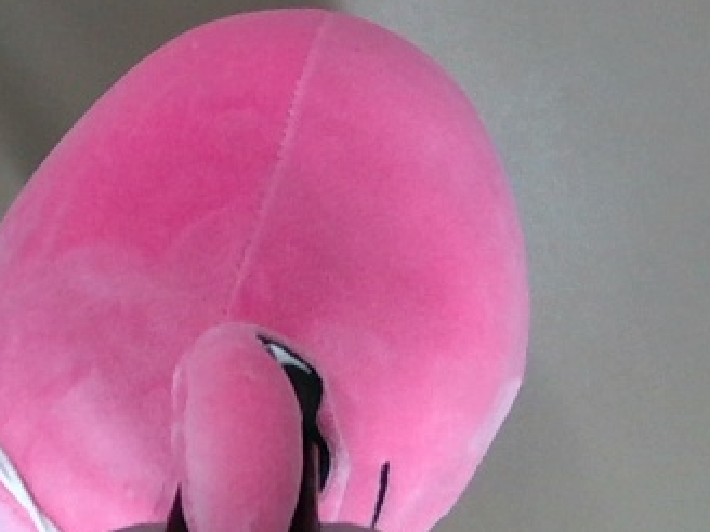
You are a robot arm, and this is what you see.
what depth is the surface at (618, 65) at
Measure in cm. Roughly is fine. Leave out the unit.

43

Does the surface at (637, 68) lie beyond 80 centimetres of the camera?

nope

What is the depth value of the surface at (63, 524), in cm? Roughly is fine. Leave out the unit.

17

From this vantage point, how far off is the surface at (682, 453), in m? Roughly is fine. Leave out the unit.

0.49

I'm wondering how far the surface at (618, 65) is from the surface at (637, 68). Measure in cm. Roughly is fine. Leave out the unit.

1

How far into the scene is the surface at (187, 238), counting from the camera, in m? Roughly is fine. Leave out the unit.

0.18

